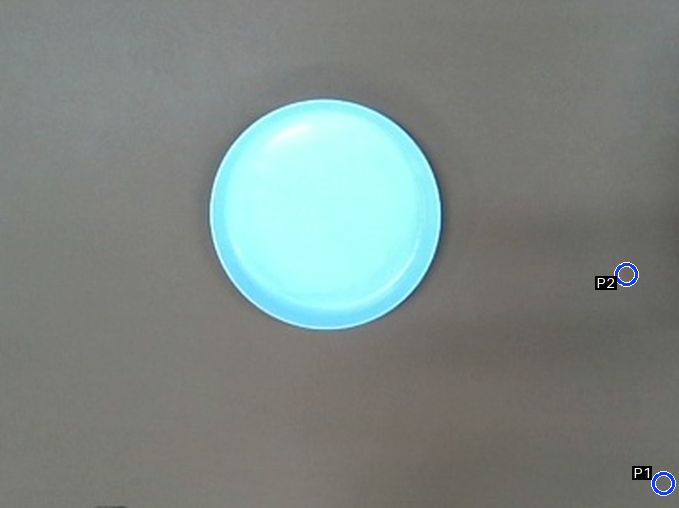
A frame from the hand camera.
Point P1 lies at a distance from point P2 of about 20.0 cm.
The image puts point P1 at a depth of 60.2 cm.
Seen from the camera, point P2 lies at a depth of 57.4 cm.
